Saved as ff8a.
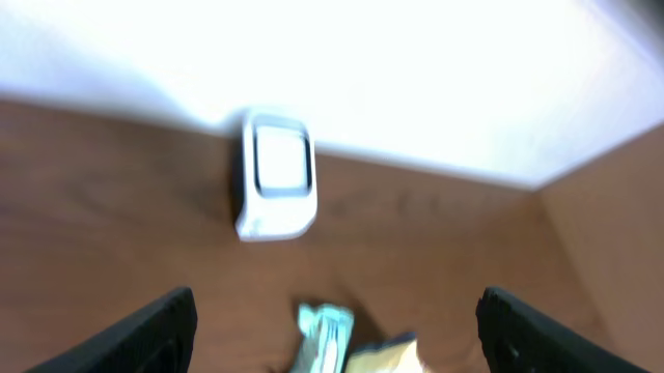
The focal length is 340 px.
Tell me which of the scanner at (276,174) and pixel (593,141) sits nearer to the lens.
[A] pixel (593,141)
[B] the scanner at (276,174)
B
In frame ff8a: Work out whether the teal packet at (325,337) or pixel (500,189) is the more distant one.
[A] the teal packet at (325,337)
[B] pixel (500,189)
B
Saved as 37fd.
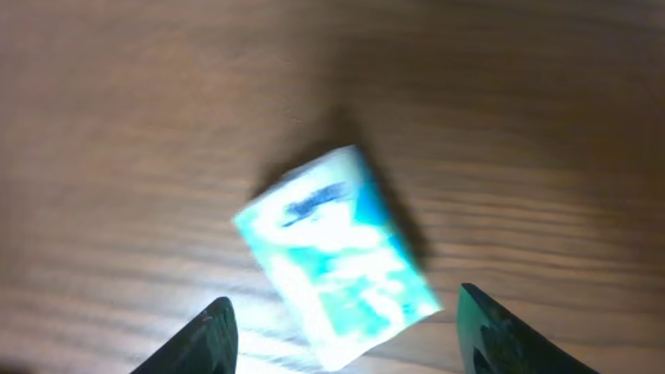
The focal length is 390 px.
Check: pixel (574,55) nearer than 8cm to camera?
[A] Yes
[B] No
B
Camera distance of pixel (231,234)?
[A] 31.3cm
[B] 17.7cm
B
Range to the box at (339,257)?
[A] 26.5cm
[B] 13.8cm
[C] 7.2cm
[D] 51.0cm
B
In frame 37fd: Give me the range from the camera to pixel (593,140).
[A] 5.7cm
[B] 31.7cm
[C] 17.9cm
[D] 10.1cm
C
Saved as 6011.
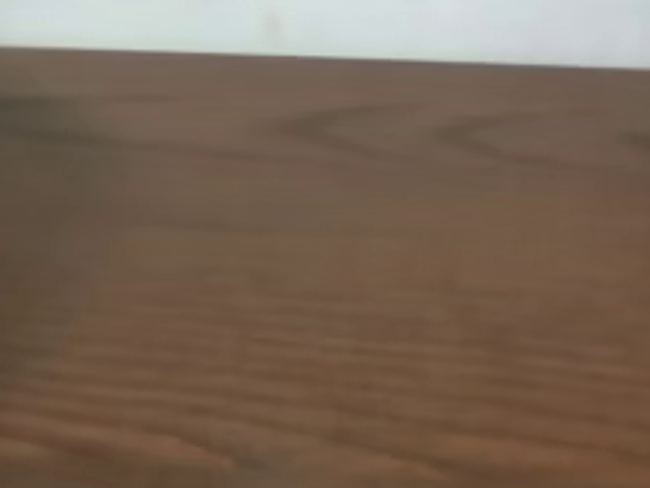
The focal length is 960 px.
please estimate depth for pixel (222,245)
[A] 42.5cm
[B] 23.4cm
A
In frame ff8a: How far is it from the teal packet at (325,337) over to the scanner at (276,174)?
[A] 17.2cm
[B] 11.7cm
A
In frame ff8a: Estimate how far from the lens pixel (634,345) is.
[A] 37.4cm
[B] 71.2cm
B
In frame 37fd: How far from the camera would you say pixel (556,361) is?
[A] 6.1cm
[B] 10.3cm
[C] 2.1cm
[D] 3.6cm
A
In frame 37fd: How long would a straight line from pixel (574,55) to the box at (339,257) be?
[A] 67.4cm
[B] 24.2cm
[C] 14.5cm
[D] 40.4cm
C
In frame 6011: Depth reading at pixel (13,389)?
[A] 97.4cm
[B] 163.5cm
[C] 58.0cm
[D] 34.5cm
D
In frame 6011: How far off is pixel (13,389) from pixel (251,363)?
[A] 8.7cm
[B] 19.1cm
A
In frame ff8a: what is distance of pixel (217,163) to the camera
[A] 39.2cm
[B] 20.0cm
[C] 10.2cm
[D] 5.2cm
A
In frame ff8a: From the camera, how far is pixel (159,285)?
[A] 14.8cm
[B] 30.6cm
B
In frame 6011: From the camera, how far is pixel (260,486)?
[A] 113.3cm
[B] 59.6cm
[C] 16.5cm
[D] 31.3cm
D
